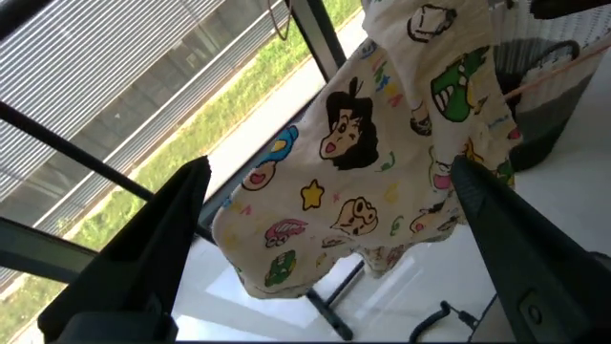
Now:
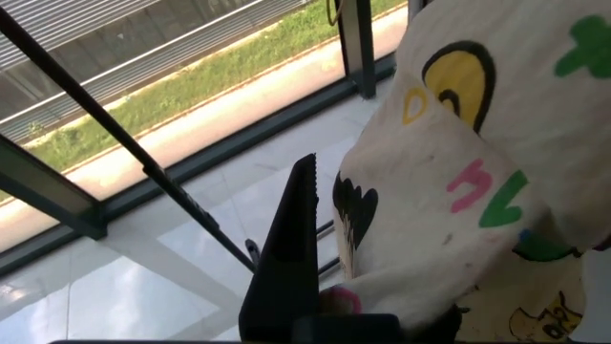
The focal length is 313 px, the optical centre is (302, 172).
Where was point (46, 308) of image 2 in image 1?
out of view
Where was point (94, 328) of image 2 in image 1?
out of view
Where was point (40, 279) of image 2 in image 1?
out of view
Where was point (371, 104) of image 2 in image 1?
hidden
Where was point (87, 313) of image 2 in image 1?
out of view
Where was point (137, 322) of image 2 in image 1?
out of view
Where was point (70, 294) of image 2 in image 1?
out of view
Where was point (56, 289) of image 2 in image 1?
out of view
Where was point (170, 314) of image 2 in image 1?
out of view
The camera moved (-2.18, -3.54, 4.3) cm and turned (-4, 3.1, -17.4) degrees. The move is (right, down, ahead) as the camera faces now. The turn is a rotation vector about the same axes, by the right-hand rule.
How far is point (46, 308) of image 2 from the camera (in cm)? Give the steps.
In image 1: out of view, so can't triangulate
Depth: about 86.9 cm
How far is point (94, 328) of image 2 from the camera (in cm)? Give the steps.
In image 1: out of view, so can't triangulate
Depth: about 81.9 cm
